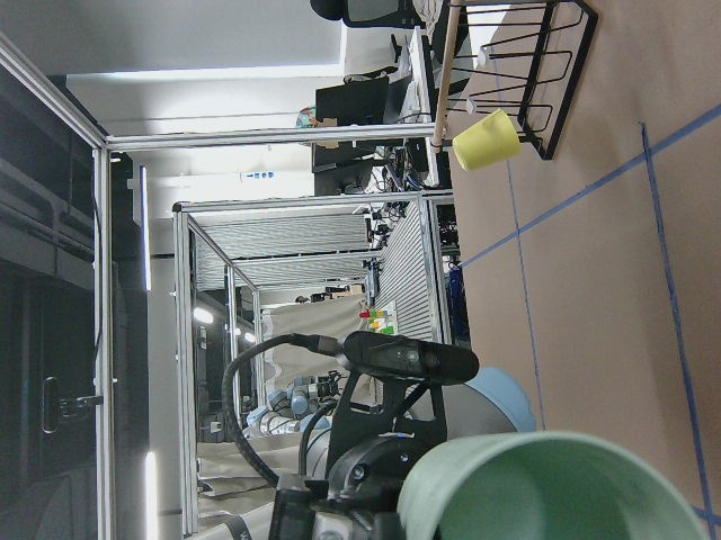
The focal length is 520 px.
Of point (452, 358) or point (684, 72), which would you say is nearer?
point (452, 358)

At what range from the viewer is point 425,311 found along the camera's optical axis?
208.5cm

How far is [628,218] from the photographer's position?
64.7 centimetres

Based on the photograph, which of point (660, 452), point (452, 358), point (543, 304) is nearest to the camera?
point (452, 358)

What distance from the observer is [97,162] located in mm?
1311

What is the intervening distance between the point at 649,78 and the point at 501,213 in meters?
0.493

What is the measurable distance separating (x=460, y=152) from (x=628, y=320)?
33.0 cm

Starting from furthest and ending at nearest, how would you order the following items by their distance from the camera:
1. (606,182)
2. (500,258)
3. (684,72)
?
(500,258) > (606,182) > (684,72)

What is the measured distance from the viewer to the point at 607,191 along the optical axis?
2.253 feet

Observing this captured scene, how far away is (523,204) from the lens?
0.960m

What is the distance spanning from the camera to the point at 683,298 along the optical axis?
1.840 feet

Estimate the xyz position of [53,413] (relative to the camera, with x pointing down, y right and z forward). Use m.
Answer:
(0.329, -0.699, 1.177)

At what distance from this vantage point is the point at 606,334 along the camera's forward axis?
2.358 feet

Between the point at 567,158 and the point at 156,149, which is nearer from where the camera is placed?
the point at 567,158

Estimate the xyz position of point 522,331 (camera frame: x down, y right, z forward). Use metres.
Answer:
(0.123, 0.312, 1.016)

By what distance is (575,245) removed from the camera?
783 millimetres

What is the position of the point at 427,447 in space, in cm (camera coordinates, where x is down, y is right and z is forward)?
(10.7, 3.9, 31.1)

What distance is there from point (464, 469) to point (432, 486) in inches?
0.93

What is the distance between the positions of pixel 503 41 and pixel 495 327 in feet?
1.949

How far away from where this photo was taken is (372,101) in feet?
7.327

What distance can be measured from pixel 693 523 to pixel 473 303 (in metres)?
1.114

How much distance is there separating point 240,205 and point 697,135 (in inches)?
69.84

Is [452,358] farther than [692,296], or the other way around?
[692,296]
